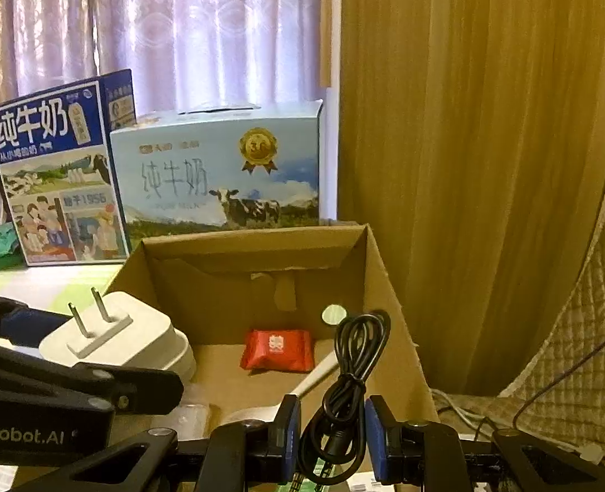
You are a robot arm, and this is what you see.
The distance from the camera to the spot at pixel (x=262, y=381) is 38 cm.
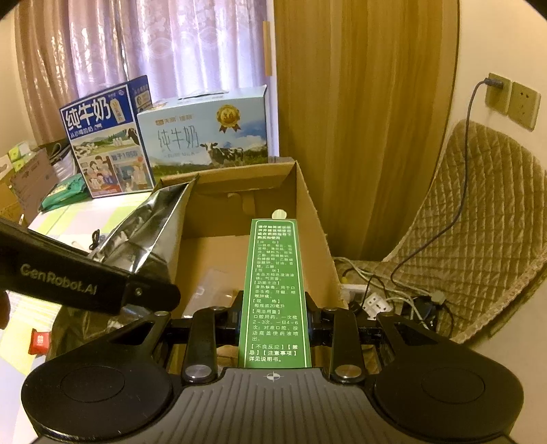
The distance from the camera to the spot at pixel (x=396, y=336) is 7 cm.
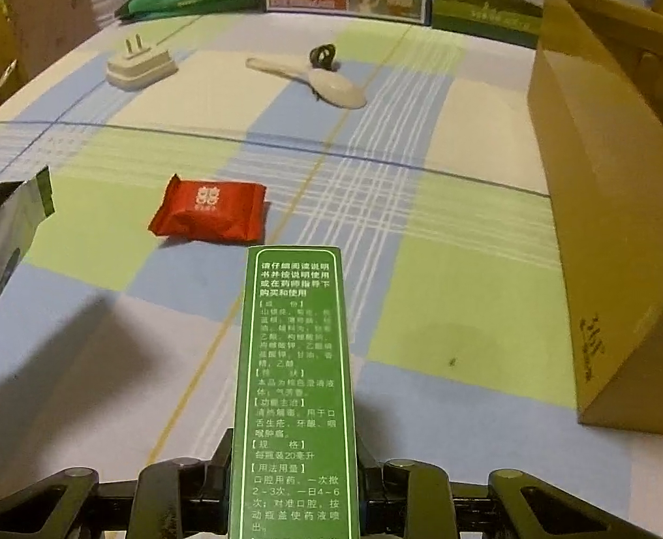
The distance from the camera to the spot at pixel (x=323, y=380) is 11 cm.
